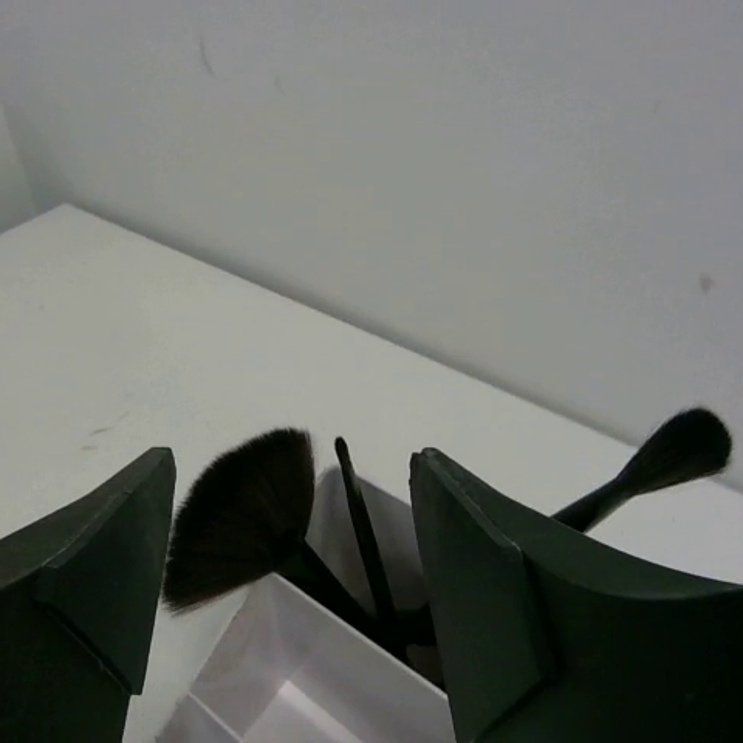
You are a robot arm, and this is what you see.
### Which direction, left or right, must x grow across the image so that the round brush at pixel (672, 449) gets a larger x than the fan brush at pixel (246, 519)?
right

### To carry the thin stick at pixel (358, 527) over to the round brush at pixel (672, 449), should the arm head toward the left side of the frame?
no

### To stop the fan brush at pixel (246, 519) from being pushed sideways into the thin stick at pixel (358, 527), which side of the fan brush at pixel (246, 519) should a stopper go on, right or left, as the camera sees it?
right

